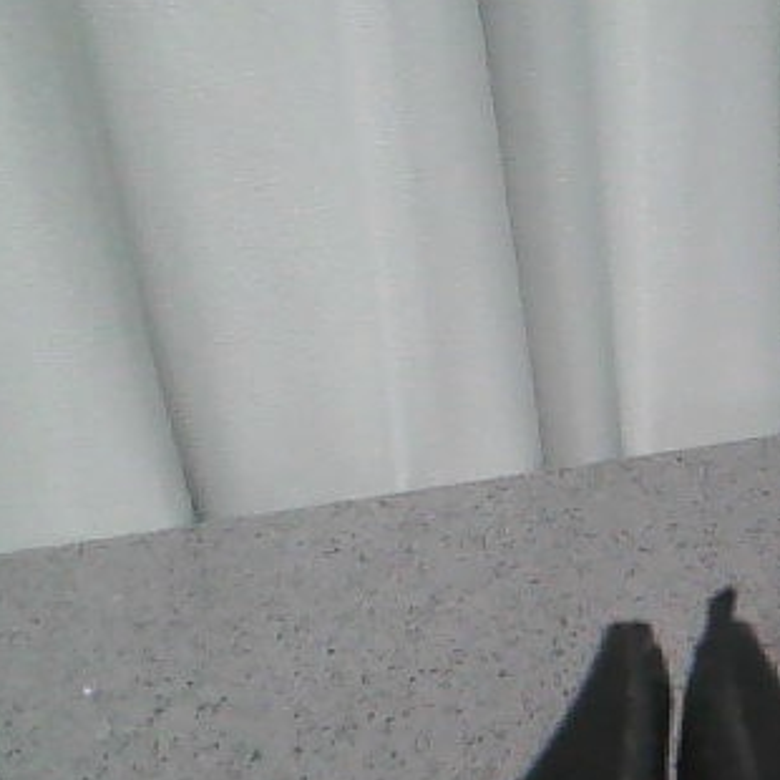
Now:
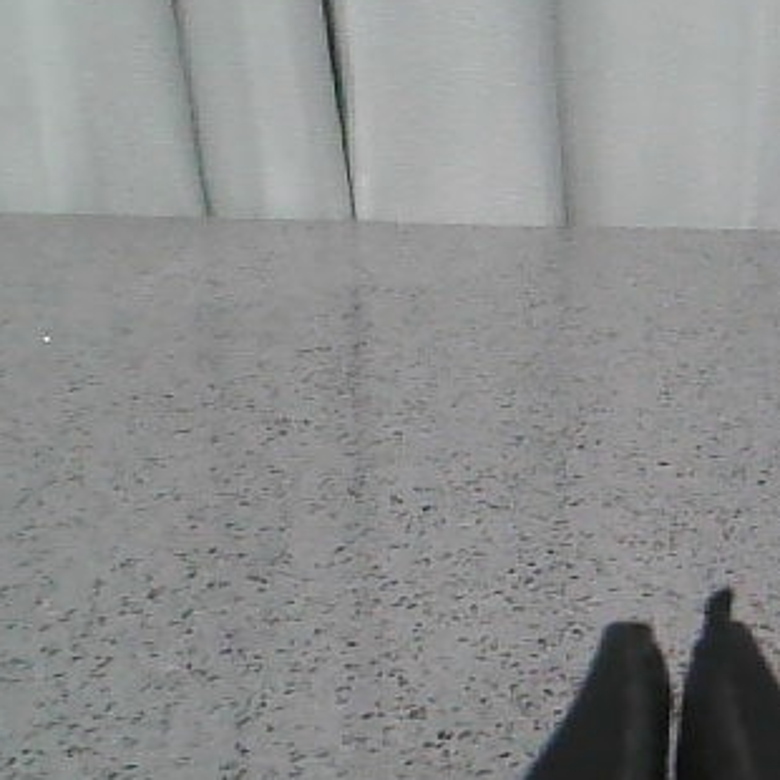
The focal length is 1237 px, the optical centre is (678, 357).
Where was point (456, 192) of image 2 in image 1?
[54, 514]
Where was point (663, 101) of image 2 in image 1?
[289, 372]
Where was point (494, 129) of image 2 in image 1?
[88, 443]
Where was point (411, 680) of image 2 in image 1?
out of view
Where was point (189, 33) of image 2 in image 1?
out of view
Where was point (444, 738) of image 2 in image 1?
out of view
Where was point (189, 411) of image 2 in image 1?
out of view
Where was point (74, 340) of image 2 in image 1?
out of view
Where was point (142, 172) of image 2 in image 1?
out of view
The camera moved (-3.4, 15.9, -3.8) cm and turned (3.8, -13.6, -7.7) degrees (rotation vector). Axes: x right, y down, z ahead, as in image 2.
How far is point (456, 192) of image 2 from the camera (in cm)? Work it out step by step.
Same point in image 1: (54, 514)
Lens distortion: small
Without the rotation = (54, 514) rotated by (-3.8, 13.6, 7.7) degrees = (366, 521)
Disparity in y = 521 - 192 = 329 px
Pixels from centre = 521 - 357 = 164 px
Depth = (focal length × move down - pixels from centre × move ahead) / disparity = (1237 × 15.9 - 164 × (-3.8)) / 329 = (19668.3 - (-623.2)) / 329 = 20291.5 / 329 = 61.7 cm
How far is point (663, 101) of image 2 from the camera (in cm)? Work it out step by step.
Same point in image 1: (289, 372)
Lens distortion: small
Without the rotation = (289, 372) rotated by (-3.8, 13.6, 7.7) degrees = (589, 421)
Disparity in y = 421 - 101 = 320 px
Pixels from centre = 421 - 357 = 64 px
Depth = (focal length × move down - pixels from centre × move ahead) / disparity = (1237 × 15.9 - 64 × (-3.8)) / 320 = (19668.3 - (-243.2)) / 320 = 19911.5 / 320 = 62.2 cm
